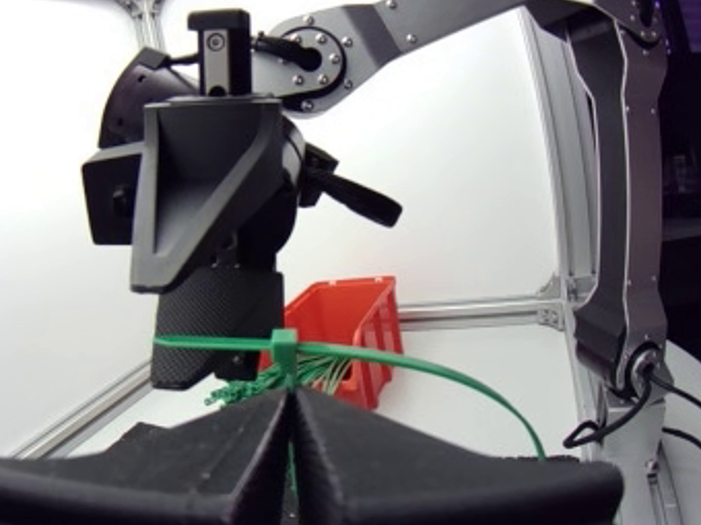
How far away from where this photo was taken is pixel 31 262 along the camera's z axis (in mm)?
595

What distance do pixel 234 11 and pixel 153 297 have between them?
0.796m

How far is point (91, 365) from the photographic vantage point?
2.250 feet

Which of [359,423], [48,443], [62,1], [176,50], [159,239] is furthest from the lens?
[176,50]

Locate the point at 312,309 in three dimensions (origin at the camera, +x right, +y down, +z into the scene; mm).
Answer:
(-60, 75, 734)

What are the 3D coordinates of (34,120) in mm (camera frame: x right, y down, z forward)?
(-501, -236, 602)

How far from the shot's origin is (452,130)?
2.412ft

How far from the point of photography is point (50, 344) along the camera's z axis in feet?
2.007

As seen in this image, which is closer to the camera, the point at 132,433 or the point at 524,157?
the point at 132,433

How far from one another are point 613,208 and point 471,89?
0.442 metres

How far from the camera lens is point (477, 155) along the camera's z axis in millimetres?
734

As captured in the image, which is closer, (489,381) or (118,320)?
(489,381)

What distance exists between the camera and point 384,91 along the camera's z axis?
2.462ft

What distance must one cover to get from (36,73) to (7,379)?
1.641 feet

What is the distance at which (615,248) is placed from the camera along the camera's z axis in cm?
33.5

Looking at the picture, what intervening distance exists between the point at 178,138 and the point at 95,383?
2.289ft

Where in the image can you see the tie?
[452,375]

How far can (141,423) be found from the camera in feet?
1.995
